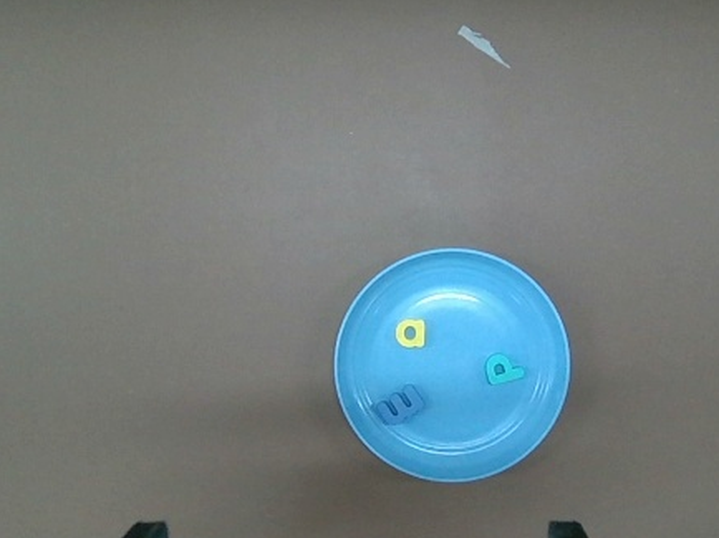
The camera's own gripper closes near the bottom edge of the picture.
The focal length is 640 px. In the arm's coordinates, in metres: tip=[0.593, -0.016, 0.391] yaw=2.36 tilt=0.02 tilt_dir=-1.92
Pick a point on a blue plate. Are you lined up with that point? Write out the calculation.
Blue plate: pixel (453, 361)
Spot straight below the gripper: (394, 335)
Gap right in the picture ≈ 0.050 m
Gap up in the picture ≈ -0.024 m
Picture right, in the arm's axes = (cos(yaw), sin(yaw)) = (cos(2.36), sin(2.36)) = (-0.710, 0.704)
Picture up, in the arm's axes = (-sin(yaw), cos(yaw)) = (-0.704, -0.710)
Move = gap right × picture right + gap up × picture up = 0.050 × (-0.710, 0.704) + (-0.024) × (-0.704, -0.710) = (-0.019, 0.052) m
New position = tip + move = (0.593, -0.016) + (-0.019, 0.052) = (0.574, 0.036) m
Distance to move = √((-0.019)² + 0.052²) = 0.055 m
Lined up (within 0.02 m)? 0.055 ≥ 0.02, so no
